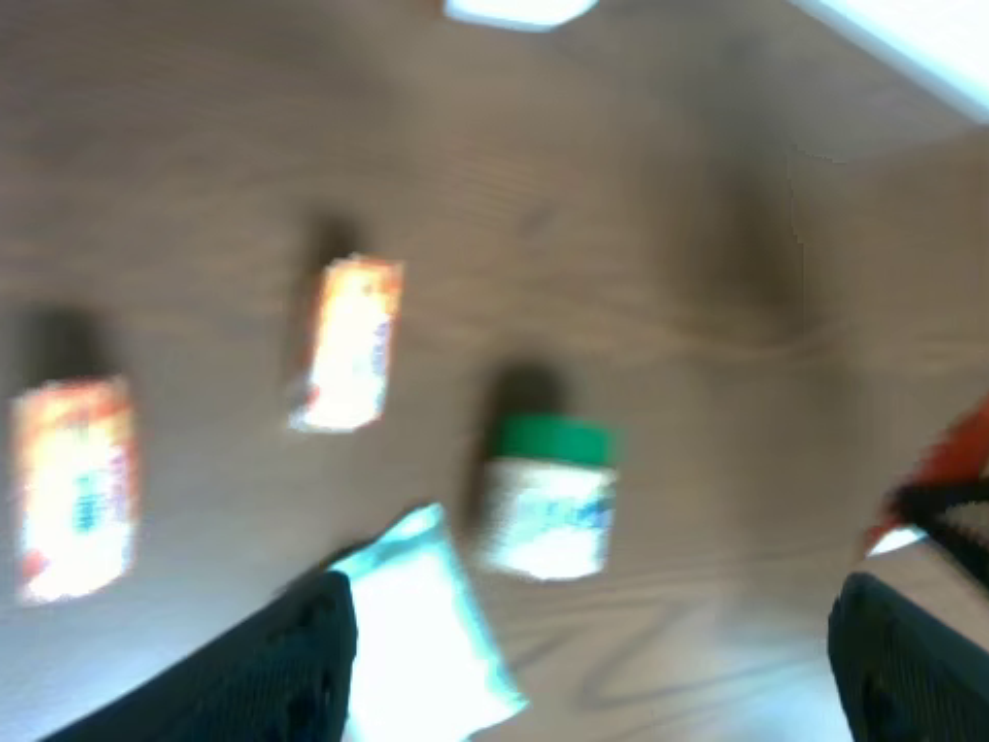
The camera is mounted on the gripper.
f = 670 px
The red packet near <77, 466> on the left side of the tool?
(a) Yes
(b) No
a
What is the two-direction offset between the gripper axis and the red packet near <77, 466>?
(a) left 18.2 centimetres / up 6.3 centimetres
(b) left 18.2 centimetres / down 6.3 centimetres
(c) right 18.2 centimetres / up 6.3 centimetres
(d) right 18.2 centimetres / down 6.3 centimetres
b
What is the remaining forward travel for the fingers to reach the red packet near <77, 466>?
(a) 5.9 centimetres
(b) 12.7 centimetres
b
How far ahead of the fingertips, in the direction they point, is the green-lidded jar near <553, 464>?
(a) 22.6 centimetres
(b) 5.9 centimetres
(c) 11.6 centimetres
a
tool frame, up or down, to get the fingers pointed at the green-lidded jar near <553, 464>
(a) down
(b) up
a
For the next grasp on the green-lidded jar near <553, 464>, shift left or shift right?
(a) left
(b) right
a
